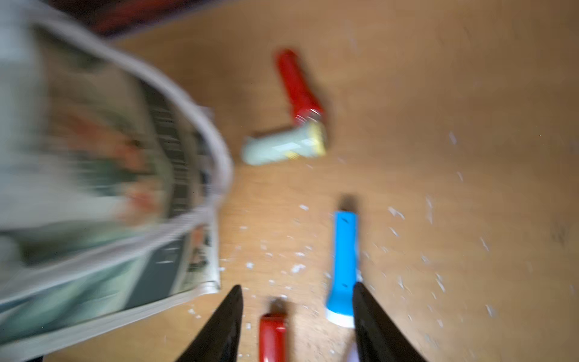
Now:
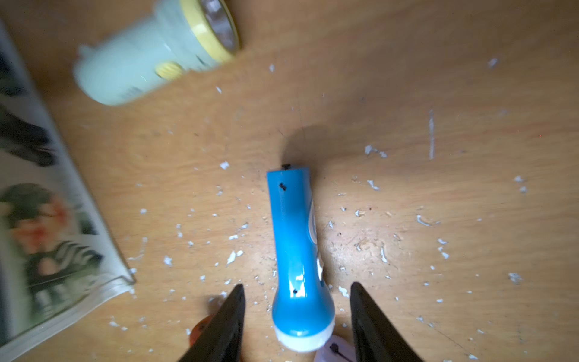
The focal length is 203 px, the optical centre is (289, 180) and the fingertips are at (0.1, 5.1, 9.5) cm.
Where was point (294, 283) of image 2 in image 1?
[344, 280]
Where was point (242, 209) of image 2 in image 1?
[310, 236]
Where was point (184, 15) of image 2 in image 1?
[310, 135]
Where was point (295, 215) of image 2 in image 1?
[349, 239]
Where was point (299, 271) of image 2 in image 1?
[348, 274]
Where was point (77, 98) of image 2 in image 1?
[234, 159]
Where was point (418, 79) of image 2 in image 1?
[419, 177]
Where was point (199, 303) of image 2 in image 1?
[264, 301]
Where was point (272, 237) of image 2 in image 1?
[328, 256]
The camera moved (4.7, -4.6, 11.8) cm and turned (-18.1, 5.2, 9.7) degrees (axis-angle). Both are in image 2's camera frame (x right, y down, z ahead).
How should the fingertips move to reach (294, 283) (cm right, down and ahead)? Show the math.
In image 1: (344, 280)
Lens distortion: small
Without the rotation = (344, 280) rotated by (18.1, -5.2, -9.7) degrees = (330, 200)
Parallax in y = 200 − 283 = -83 px
Pixels from centre = 200 − 180 = 20 px
Depth = (focal length × move down − pixels from centre × move ahead) / parallax = (203 × (-4.6) − 20 × 11.8) / (-83) = (-933.8 − 236) / (-83) = -1169.8 / (-83) = 14.1 cm
Right of the camera ≈ 0.3 cm
Down from the camera ≈ 6.7 cm
Offset = (right, down, depth) − fingertips = (0.3, 6.7, 14.1) − (0.1, 5.1, 9.5) = (0.2, 1.6, 4.6) cm
Is that point where the fingertips would close? no
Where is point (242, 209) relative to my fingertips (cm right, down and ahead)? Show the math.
In image 1: (310, 236)
Lens distortion: small
Without the rotation = (310, 236) rotated by (18.1, -5.2, -9.7) degrees = (294, 168)
Parallax in x = 294 − 242 = 52 px
Pixels from centre = 294 − 289 = 5 px
Depth = (focal length × move right − pixels from centre × move ahead) / parallax = (203 × 4.7 − 5 × 11.8) / 52 = (954.1 − 59) / 52 = 895.1 / 52 = 17.2 cm
Right of the camera ≈ -4.0 cm
Down from the camera ≈ 2.3 cm
Offset = (right, down, depth) − fingertips = (-4.0, 2.3, 17.2) − (0.1, 5.1, 9.5) = (-4.1, -2.8, 7.7) cm
Is that point where the fingertips would close? no
